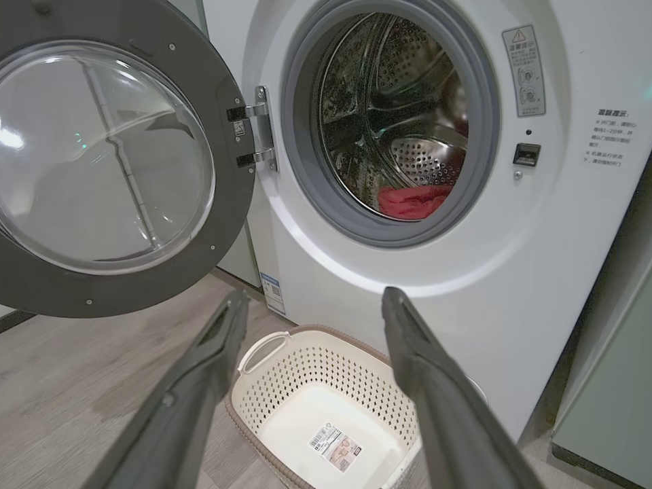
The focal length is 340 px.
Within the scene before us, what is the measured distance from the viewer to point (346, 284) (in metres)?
0.61

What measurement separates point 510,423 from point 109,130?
2.356 feet

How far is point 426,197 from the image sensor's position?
2.157ft

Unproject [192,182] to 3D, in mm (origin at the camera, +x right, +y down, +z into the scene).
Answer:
(-208, -96, 504)

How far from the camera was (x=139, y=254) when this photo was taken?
48.8cm

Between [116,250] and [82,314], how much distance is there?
0.12 m

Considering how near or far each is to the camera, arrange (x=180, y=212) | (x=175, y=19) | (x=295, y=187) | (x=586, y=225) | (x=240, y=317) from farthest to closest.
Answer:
(x=295, y=187)
(x=180, y=212)
(x=175, y=19)
(x=586, y=225)
(x=240, y=317)

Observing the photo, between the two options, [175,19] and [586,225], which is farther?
[175,19]

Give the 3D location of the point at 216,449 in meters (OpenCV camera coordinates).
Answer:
(-0.195, 0.368, 0.576)

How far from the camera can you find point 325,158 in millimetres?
616

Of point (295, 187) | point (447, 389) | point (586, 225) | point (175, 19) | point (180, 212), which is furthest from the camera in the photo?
point (295, 187)

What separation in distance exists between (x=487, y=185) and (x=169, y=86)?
0.42 m

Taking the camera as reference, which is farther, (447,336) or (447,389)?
(447,336)

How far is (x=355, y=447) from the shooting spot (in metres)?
0.56

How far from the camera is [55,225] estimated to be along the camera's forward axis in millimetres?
408

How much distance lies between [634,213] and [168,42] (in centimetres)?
59.0

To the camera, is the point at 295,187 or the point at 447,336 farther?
the point at 295,187

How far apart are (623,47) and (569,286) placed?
234 millimetres

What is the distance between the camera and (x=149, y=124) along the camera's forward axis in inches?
16.99

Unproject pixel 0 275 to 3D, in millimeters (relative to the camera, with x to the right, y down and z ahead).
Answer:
(-418, 40, 391)

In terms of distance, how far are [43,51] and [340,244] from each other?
1.572ft

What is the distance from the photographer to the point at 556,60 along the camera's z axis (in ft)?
0.96

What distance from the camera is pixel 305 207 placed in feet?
1.99
